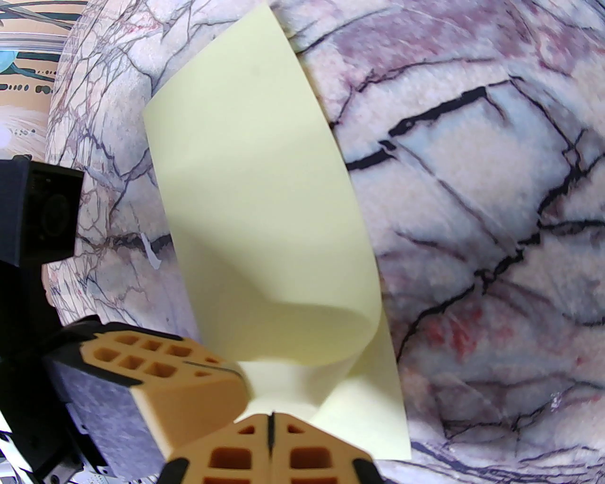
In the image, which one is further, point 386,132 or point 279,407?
point 279,407

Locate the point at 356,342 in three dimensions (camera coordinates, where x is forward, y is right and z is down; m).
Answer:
(0.105, 0.029, 0.034)

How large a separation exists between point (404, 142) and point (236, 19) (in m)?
0.108

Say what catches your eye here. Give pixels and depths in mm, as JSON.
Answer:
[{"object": "small white scrap", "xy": [151, 253], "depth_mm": 191}, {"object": "sheet", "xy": [256, 188], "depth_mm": 129}]

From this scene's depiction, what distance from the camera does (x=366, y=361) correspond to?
10.3cm

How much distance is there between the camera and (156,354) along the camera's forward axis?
109 mm

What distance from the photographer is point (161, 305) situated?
0.190 m

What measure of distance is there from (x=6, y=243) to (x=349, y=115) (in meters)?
0.137

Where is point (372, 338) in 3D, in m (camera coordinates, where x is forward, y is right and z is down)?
(0.101, 0.034, 0.032)

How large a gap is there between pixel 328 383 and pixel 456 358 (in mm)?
51

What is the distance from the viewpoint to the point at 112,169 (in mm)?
226

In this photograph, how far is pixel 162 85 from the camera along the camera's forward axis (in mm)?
172

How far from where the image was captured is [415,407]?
91mm

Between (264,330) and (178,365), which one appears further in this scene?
(264,330)

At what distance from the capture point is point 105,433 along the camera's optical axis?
3.34 inches

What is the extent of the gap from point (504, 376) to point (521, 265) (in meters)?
0.035

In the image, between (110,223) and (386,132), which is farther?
(110,223)

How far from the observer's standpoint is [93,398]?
8.3 centimetres
